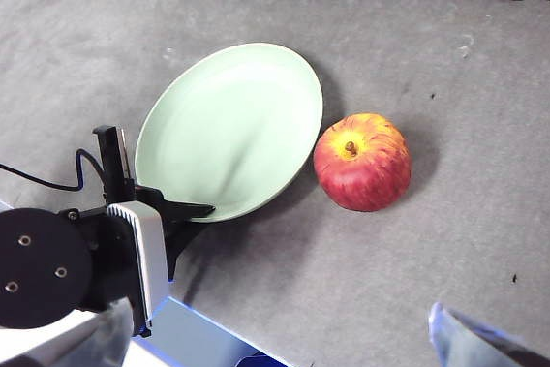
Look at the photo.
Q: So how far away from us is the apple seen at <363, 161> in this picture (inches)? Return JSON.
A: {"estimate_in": 12.2}
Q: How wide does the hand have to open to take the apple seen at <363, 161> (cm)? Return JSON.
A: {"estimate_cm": 6.8}
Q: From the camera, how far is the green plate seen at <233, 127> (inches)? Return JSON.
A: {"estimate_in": 17.8}
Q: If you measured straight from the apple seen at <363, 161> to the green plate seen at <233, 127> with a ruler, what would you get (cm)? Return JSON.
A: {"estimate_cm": 18.8}
